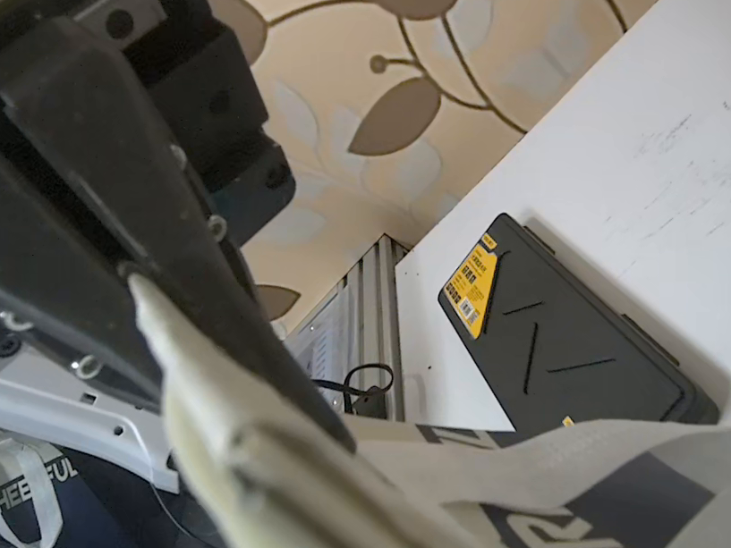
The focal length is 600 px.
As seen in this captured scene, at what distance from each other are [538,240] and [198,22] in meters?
0.334

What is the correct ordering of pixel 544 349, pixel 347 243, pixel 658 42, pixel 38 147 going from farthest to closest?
pixel 347 243 > pixel 658 42 > pixel 544 349 > pixel 38 147

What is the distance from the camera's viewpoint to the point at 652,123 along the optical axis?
1.397 feet

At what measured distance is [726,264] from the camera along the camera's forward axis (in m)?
0.312

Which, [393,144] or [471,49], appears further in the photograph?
[393,144]

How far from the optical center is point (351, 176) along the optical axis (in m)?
0.696

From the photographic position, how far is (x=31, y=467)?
0.692 m

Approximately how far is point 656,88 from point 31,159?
445mm

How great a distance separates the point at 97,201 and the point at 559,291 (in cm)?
32.8

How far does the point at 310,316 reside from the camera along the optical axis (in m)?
0.787

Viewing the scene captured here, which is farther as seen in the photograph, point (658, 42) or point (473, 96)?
point (473, 96)

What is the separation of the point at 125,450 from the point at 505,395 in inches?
9.62

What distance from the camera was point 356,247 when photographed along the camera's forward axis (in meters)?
0.749

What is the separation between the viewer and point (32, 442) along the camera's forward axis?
0.688 meters

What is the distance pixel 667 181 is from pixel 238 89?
1.052 ft

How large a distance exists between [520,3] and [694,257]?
351mm

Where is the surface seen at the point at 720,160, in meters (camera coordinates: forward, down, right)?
(0.355, -0.065, 0.220)

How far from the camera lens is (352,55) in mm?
618

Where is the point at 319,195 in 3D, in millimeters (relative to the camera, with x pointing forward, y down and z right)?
(708, -85, -49)

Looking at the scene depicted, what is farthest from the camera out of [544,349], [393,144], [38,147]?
[393,144]

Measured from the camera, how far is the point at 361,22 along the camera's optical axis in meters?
0.599

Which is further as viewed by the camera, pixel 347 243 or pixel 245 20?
pixel 347 243

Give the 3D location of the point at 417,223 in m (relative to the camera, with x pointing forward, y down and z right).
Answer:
(0.732, -0.057, 0.067)
